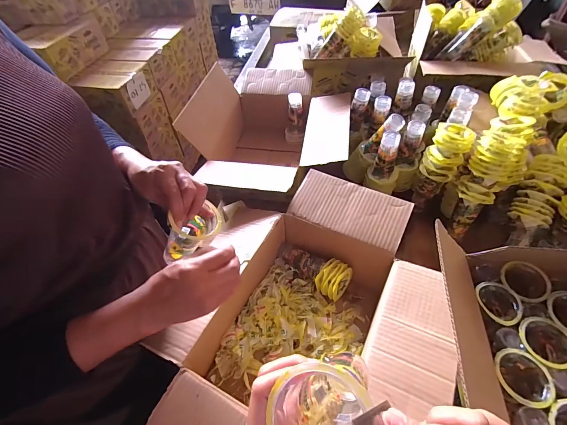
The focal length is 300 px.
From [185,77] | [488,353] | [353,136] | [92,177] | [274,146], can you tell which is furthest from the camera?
[185,77]

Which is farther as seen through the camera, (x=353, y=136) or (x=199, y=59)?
(x=199, y=59)

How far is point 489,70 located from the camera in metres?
0.92

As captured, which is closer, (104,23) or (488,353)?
(488,353)

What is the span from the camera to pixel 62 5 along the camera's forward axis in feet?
4.11

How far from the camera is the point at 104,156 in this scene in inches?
15.53

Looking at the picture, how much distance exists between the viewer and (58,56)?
1.17 metres

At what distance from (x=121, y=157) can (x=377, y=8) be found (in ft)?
4.93

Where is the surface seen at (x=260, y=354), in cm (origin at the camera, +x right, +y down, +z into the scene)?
(-4.4, 26.5, 56.5)

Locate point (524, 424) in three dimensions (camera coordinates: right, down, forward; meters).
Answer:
(0.312, 0.274, 0.395)

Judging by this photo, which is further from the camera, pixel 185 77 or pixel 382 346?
pixel 185 77

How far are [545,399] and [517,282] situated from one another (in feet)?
0.61

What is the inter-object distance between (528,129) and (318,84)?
619mm

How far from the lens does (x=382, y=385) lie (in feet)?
1.38

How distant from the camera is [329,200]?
2.061ft

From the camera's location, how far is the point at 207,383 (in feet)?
1.43

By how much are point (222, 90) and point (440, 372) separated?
85.8cm

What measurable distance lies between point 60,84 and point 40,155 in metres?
0.12

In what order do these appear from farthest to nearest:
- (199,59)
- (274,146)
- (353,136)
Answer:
(199,59)
(274,146)
(353,136)

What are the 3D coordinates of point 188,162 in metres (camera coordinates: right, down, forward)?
(-0.540, -0.285, 1.705)

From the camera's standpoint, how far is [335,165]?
882 millimetres

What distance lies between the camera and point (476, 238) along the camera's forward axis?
77.7 centimetres

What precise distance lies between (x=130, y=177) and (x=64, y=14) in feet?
4.43
